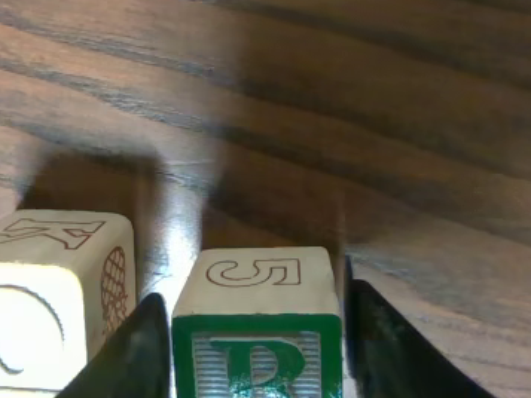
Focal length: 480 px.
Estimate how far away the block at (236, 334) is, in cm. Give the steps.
True span: about 2.9 cm
Edge pixels: (173, 334), (341, 334)
Span in the image = 341 - 173 = 168 px
Depth = focal length * true span / span in the image = 480 * 2.9 / 168 = 8.3 cm
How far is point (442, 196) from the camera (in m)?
0.11
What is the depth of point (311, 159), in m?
0.11
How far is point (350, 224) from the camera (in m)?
0.11
